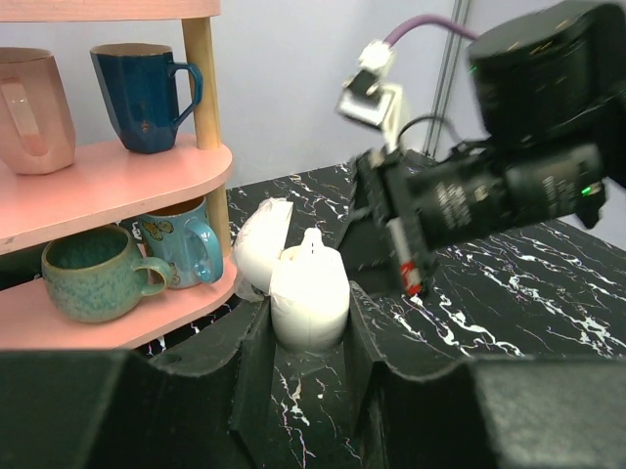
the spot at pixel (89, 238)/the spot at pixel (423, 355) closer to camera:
The spot at pixel (423, 355).
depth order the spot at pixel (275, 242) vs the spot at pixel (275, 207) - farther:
The spot at pixel (275, 207).
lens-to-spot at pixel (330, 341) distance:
4 inches.
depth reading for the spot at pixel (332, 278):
4 inches.
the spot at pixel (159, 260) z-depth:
17 inches.
